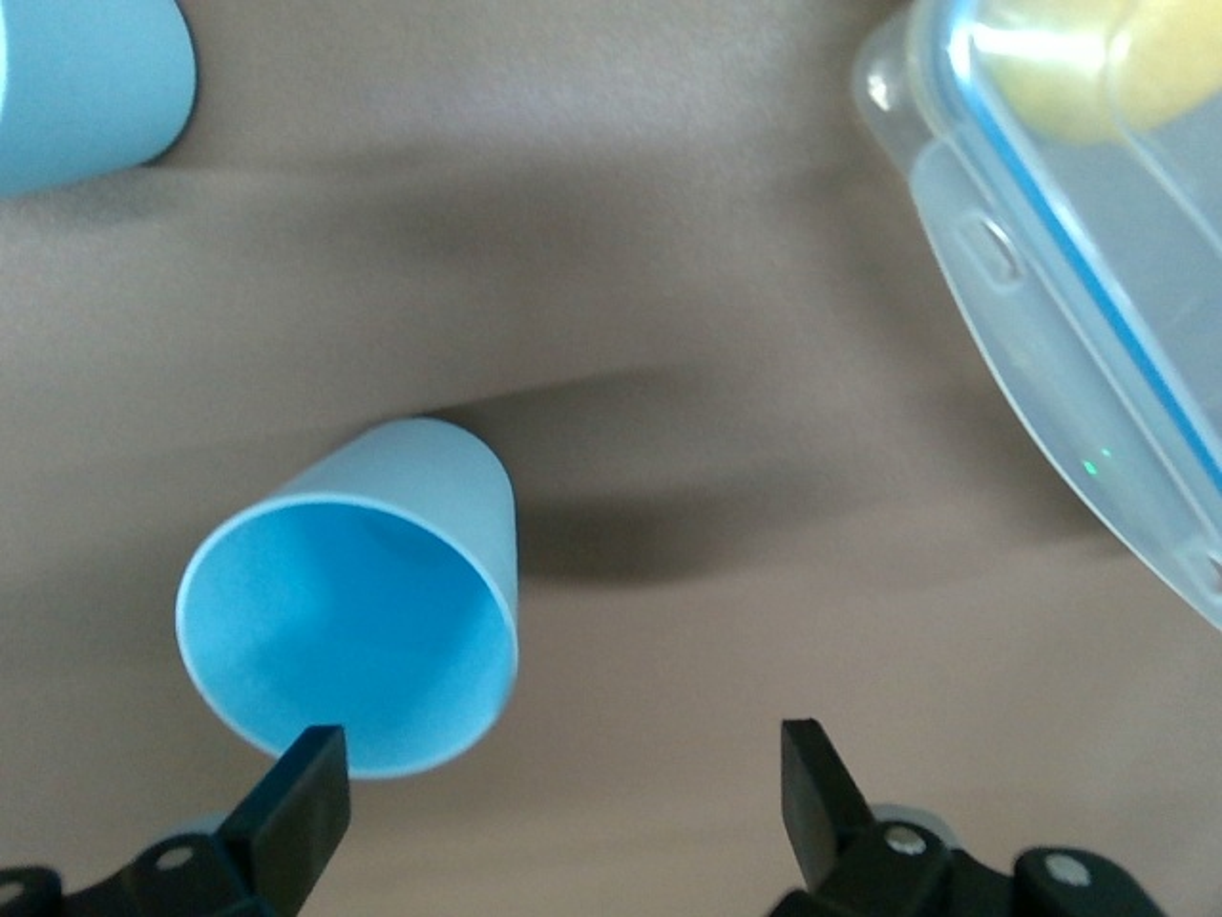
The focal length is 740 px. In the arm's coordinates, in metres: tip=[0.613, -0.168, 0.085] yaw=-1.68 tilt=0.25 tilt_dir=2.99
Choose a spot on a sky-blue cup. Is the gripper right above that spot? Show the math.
Sky-blue cup: pixel (363, 612)
Where the gripper would land: (583, 539)
Error right in the picture ≈ -0.065 m
Error up in the picture ≈ -0.007 m
Picture right, in the arm's axes = (cos(yaw), sin(yaw)) = (cos(-1.68), sin(-1.68)) = (-0.109, -0.994)
Picture up, in the arm's axes = (-sin(yaw), cos(yaw)) = (0.994, -0.109)
Move = error right × picture right + error up × picture up = -0.065 × (-0.109, -0.994) + (-0.007) × (0.994, -0.109) = (0.000, 0.065) m
Goal = tip + move = (0.613, -0.168) + (0.000, 0.065) = (0.613, -0.103) m
Distance to move = √(0.000² + 0.065²) = 0.065 m
Lined up (within 0.02 m)? 0.065 ≥ 0.02, so no
